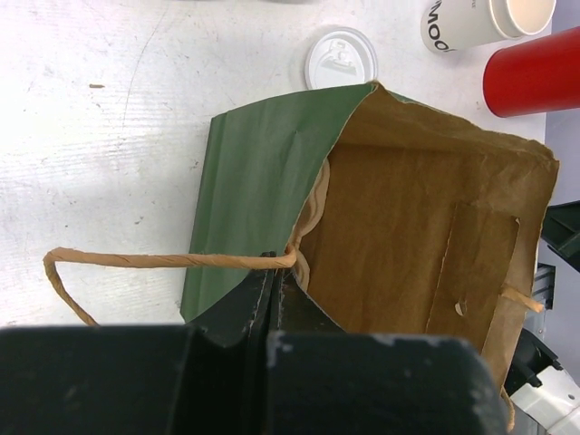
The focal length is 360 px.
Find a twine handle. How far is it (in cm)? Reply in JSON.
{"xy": [276, 262], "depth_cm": 12.6}
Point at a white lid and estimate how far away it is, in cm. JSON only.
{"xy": [341, 59], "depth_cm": 41.8}
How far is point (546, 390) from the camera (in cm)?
42.8
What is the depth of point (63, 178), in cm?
32.4
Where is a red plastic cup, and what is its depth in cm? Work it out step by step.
Position in the image: (530, 77)
Edge pixels: (529, 41), (538, 111)
Apparent size = √((538 − 529)² + (111 − 41)²) = 71 px
Real size ≈ 9.8 cm
Distance = focal length × real size ÷ apparent size = 360 × 9.8 ÷ 71 = 49.7 cm
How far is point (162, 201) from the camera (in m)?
0.365
